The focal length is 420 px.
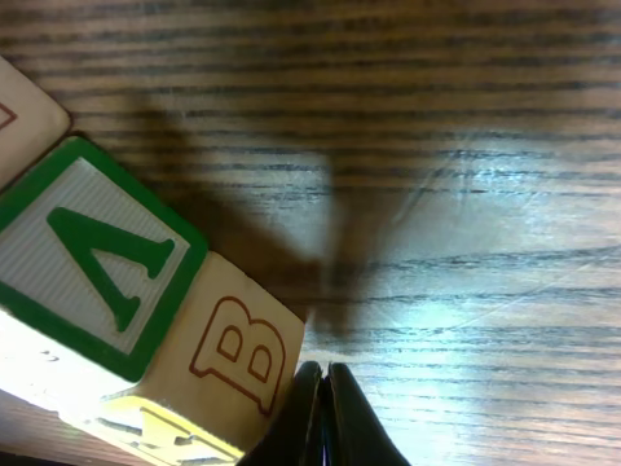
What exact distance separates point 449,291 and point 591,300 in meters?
0.024

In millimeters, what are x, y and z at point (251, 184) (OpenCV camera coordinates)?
(-10, -8, 69)

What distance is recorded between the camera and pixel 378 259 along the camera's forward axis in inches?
2.96

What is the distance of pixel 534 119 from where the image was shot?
0.171 ft

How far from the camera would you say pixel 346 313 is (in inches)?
3.47

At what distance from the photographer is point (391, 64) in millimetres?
51

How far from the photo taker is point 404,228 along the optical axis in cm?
6.9

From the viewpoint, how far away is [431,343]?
0.089 metres

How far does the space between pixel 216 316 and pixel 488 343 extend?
0.055m

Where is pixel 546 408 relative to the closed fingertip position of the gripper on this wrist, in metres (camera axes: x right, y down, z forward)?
(0.054, 0.007, 0.003)

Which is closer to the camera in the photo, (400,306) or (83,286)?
(83,286)

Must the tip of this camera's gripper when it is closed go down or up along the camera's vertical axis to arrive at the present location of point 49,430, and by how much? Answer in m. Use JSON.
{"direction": "down", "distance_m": 0.057}

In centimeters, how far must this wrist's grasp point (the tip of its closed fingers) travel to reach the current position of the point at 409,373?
2.2

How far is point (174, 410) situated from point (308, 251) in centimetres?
3.4

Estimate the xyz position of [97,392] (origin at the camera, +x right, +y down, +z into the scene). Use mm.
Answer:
(-34, 26, 68)

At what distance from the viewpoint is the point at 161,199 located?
0.251 ft

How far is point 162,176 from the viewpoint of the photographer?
7.2cm

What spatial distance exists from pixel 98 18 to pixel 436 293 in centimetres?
6.9

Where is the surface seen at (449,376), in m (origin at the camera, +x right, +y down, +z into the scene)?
(0.032, 0.033, 0.097)

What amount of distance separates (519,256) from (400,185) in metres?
0.024

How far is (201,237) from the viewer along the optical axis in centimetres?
7.9

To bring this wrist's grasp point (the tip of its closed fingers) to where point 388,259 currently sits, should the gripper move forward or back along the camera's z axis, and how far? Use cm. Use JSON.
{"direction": "back", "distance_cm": 2.0}

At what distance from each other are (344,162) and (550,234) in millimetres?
34
